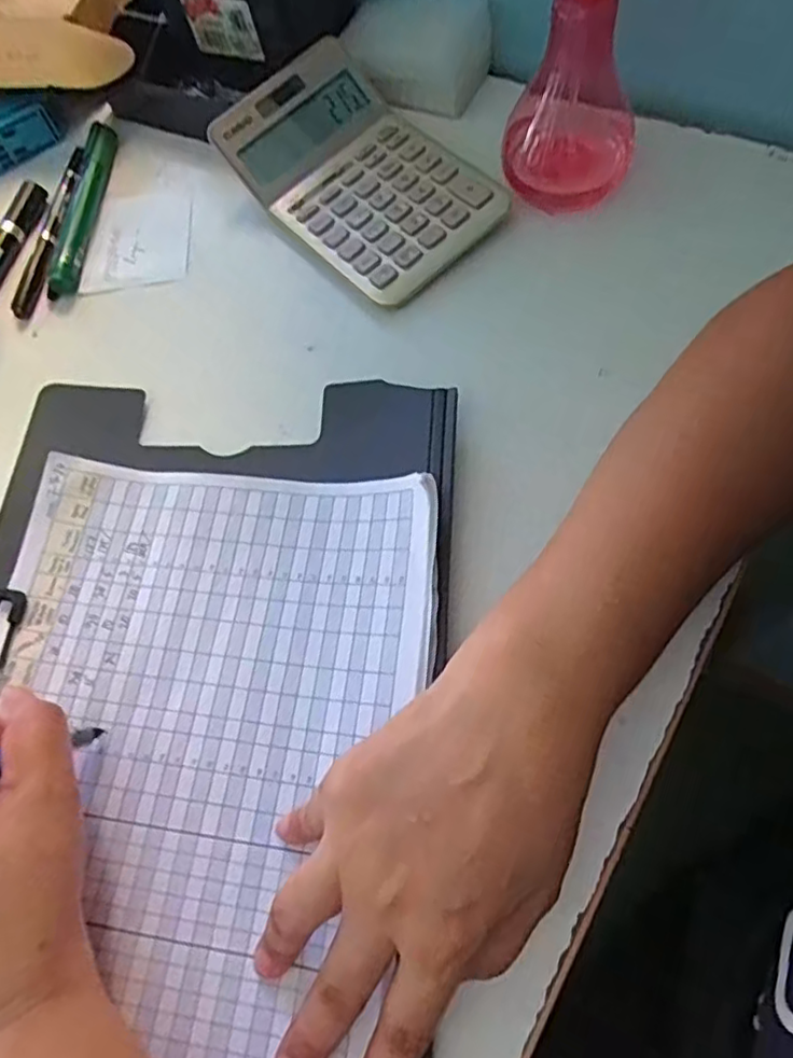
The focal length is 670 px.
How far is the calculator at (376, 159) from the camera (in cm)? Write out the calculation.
Edges: (258, 87), (456, 262)
Actual span across the line of sight ≈ 16.1 cm
Span in pixels = √((456 - 258)² + (262 - 87)²) = 264 px
Distance = focal length · actual span / span in pixels = 670 · 16.1 / 264 = 40.9 cm
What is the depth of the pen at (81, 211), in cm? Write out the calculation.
Edges: (107, 124), (57, 300)
Actual span across the line of sight ≈ 12.1 cm
Span in pixels = √((107 - 57)² + (300 - 124)²) = 183 px
Distance = focal length · actual span / span in pixels = 670 · 12.1 / 183 = 44.3 cm
